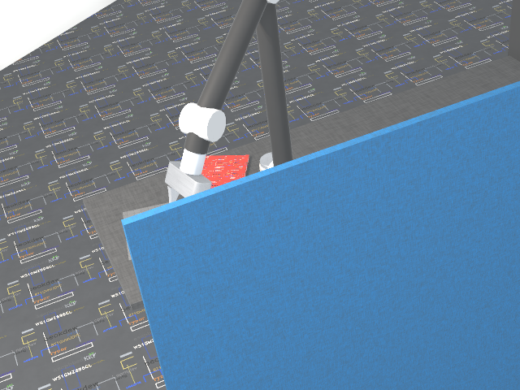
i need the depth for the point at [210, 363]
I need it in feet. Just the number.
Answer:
6.7
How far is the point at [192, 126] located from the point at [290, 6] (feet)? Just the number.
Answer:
11.4
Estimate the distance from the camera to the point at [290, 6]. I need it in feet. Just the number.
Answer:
17.2
